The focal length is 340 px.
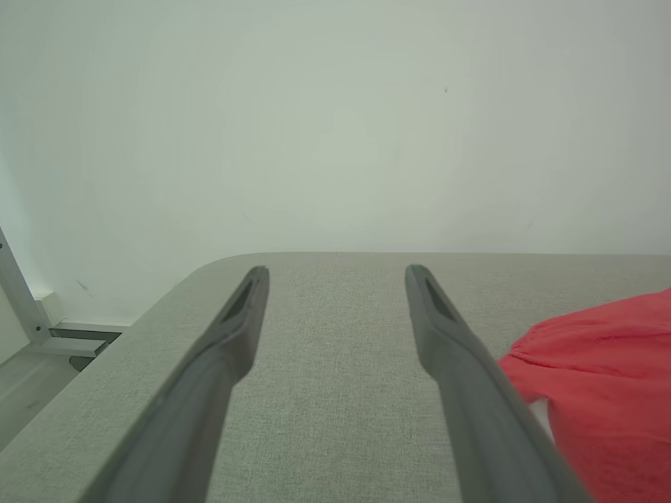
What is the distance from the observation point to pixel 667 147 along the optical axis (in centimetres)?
59.3

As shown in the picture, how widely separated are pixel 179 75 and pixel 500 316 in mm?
687

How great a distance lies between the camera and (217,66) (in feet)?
2.078

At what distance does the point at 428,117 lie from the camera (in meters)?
0.624

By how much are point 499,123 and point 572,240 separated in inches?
11.04

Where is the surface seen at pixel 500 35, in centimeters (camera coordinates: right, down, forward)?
(27.5, -36.3, 56.9)

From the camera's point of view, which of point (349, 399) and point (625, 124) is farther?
point (625, 124)

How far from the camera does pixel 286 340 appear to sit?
1.108ft

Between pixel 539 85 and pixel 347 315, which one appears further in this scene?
pixel 539 85

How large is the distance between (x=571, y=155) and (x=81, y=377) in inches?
31.80

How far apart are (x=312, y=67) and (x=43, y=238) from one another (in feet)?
2.513

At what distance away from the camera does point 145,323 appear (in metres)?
0.404

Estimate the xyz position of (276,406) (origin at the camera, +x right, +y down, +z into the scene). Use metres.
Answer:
(-0.048, 0.127, 0.267)

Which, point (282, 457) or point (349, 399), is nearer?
point (282, 457)

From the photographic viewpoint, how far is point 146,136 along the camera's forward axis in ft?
2.271

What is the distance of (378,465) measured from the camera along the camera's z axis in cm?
22.1

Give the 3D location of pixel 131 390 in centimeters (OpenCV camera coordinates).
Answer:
(-18.7, 12.8, 29.6)

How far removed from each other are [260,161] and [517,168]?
1.626ft

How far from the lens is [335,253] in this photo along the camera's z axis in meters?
0.552

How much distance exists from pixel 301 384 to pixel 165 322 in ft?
0.696

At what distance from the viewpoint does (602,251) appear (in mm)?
667

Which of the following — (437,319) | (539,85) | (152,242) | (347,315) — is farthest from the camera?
(152,242)

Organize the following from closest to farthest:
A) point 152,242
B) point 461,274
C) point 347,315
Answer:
point 347,315, point 461,274, point 152,242
